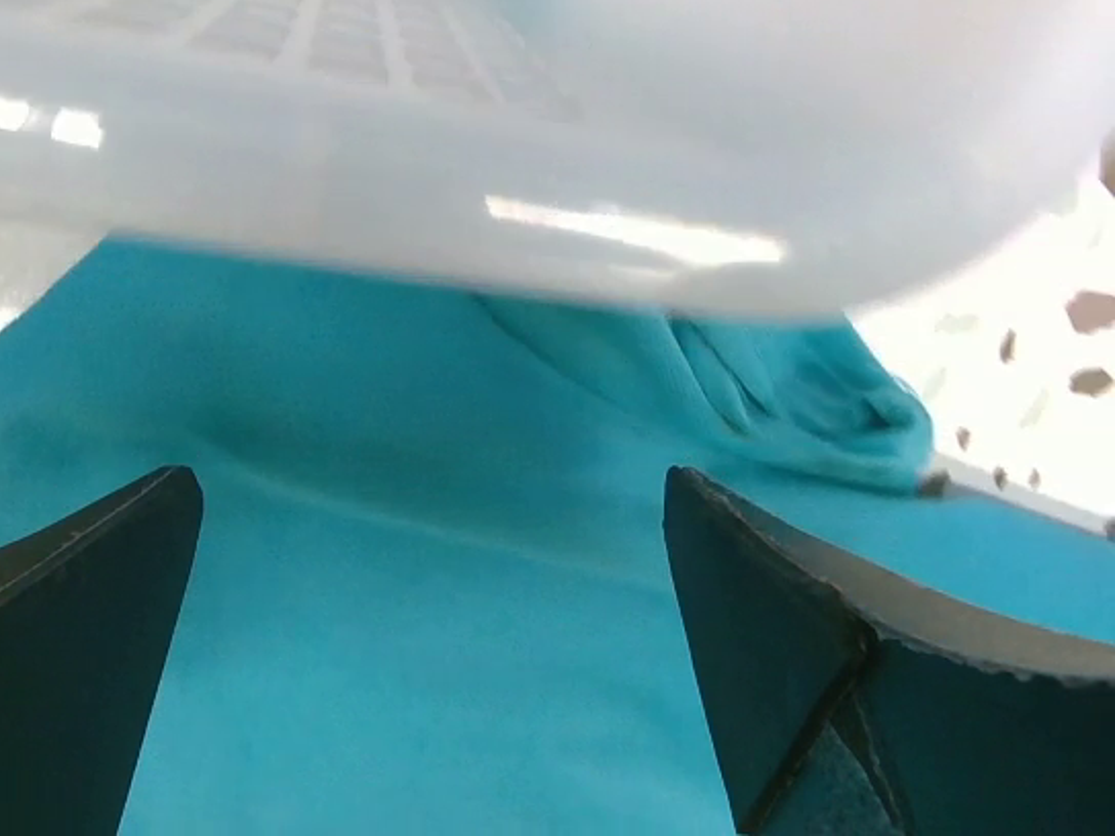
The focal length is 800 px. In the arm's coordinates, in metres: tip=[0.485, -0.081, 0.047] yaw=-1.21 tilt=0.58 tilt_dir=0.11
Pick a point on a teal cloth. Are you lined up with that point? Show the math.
Teal cloth: at (429, 642)
Spot straight below the gripper: (411, 425)
Error right in the picture ≈ 0.003 m
Error up in the picture ≈ -0.055 m
Picture right, in the arm's axes = (cos(yaw), sin(yaw)) = (cos(-1.21), sin(-1.21)) = (0.353, -0.936)
Picture up, in the arm's axes = (-sin(yaw), cos(yaw)) = (0.936, 0.353)
Move = error right * picture right + error up * picture up = 0.003 * (0.353, -0.936) + (-0.055) * (0.936, 0.353) = (-0.050, -0.022) m
Target = tip + move = (0.485, -0.081) + (-0.050, -0.022) = (0.435, -0.103) m
Distance to move = sqrt((-0.050)^2 + (-0.022)^2) = 0.055 m
Lined up (within 0.02 m)? 0.055 >= 0.02, so no
